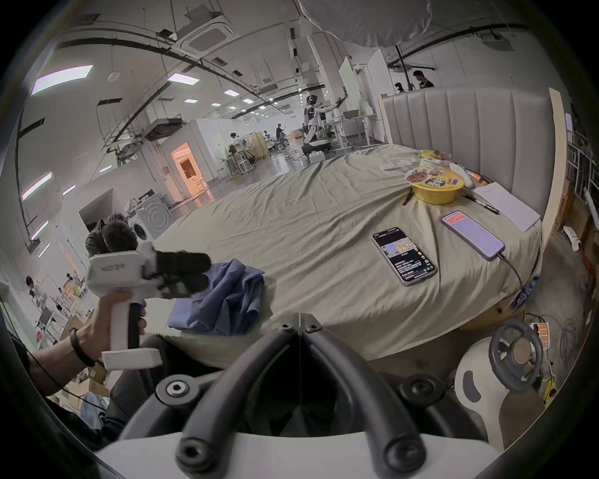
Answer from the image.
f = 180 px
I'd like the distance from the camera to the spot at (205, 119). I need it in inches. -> Depth: 220.2 inches.
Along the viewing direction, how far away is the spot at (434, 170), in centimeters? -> About 42.9 centimeters from the camera.
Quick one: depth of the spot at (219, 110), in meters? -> 5.703 meters, roughly.
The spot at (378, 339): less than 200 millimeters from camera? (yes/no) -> no
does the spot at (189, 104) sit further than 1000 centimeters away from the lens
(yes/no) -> no
